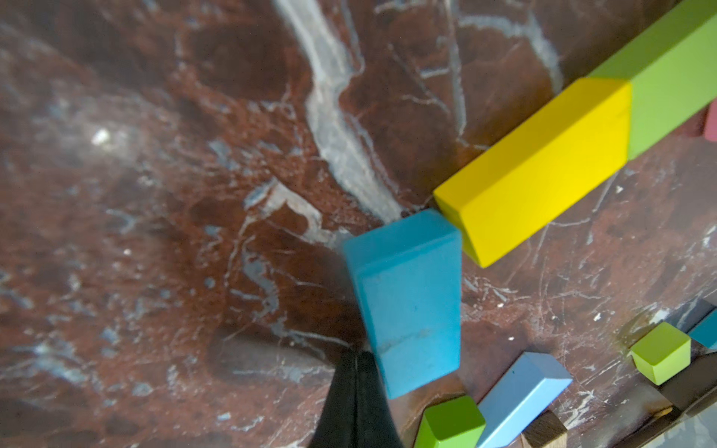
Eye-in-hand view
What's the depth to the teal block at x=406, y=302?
0.069 metres.
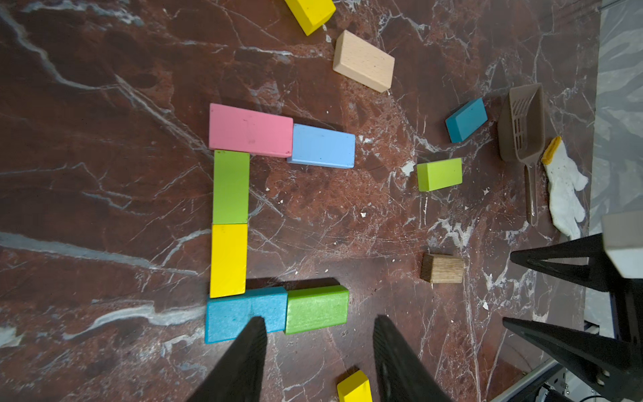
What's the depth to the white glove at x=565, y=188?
0.418 metres.
